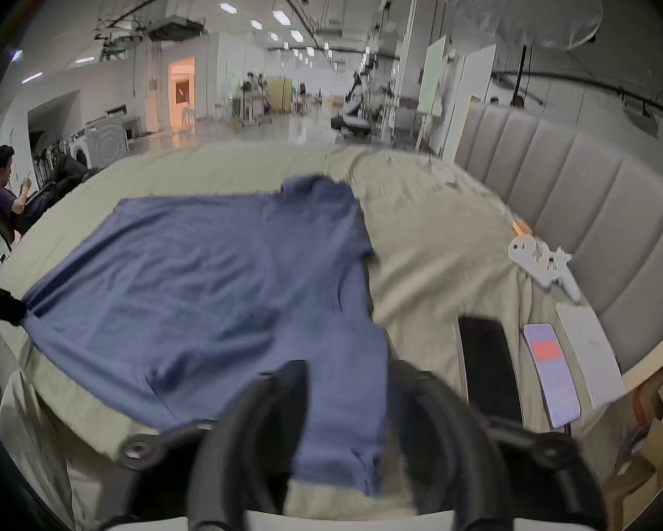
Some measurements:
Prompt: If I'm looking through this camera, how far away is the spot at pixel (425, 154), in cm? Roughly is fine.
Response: 319 cm

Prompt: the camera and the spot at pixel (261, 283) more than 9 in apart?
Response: yes

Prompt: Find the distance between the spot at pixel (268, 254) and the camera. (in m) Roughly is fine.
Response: 0.34 m

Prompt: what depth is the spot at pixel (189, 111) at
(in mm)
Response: 4503 mm

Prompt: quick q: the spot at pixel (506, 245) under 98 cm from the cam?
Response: yes

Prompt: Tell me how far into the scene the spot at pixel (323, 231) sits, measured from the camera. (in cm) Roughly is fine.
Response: 39 cm

